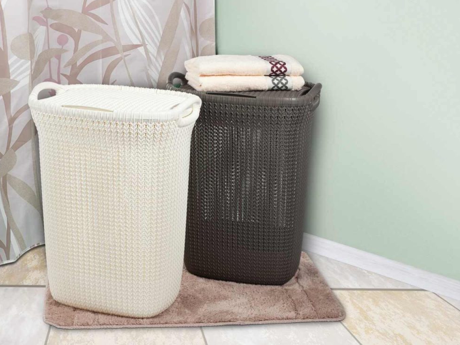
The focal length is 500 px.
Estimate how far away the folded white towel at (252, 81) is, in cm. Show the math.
Opposite edges: (187, 81), (304, 85)
Physical span ~ 29.6 cm
Apparent span = sqrt((304 - 187)**2 + (85 - 81)**2) = 117 px
Depth = focal length * physical span / apparent span = 500 * 29.6 / 117 = 126.5 cm
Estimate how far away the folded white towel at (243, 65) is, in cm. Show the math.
Opposite edges: (184, 65), (302, 65)
Physical span ~ 30.2 cm
Apparent span = 302 - 184 = 118 px
Depth = focal length * physical span / apparent span = 500 * 30.2 / 118 = 128.0 cm
